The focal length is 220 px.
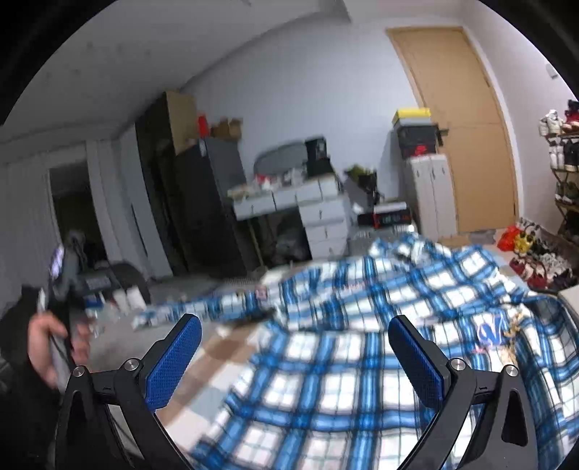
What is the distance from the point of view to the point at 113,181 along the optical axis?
221.3 centimetres

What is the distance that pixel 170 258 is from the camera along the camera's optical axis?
2512 mm

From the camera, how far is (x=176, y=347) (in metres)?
0.079

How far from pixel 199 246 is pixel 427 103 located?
2574 millimetres

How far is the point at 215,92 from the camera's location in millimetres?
1950

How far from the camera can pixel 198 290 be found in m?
2.002

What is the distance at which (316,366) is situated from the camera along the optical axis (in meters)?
0.302

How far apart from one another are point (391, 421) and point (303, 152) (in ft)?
6.473

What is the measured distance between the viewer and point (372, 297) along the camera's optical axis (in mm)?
430

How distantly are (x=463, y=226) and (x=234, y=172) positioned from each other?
222.1 centimetres

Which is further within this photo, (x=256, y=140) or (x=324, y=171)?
(x=256, y=140)

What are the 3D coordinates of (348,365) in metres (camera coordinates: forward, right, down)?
(0.287, 0.076, 0.167)

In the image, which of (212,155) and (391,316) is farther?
(212,155)

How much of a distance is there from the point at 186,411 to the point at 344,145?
6.539 feet

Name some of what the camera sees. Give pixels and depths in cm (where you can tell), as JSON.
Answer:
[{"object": "shirt", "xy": [362, 307], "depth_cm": 40.8}, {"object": "shoe rack", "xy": [565, 163]}, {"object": "dark wardrobe", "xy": [195, 203], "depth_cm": 194.8}, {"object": "wooden door", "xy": [463, 127], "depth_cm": 129.9}]

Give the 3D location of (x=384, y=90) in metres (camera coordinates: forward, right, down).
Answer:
(1.448, 0.763, -1.370)

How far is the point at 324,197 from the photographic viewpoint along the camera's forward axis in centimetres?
156.4

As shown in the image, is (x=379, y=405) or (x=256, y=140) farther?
(x=256, y=140)
